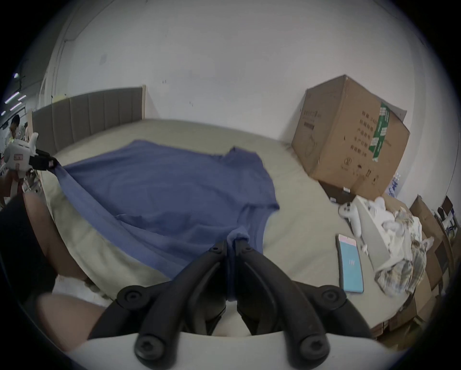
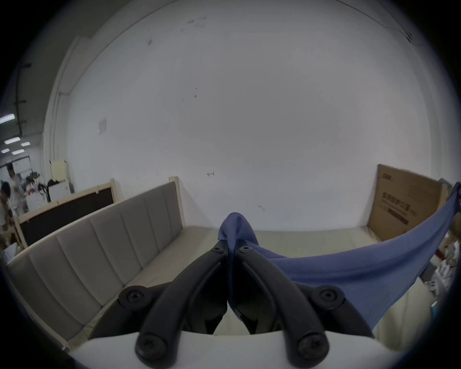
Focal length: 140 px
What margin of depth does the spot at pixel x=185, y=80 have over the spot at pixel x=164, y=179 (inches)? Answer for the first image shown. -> 25 inches
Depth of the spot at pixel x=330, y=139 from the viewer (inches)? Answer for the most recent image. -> 27 inches
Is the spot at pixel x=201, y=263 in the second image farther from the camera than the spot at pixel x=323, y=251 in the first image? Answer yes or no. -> no
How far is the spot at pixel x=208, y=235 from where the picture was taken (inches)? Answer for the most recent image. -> 35 inches
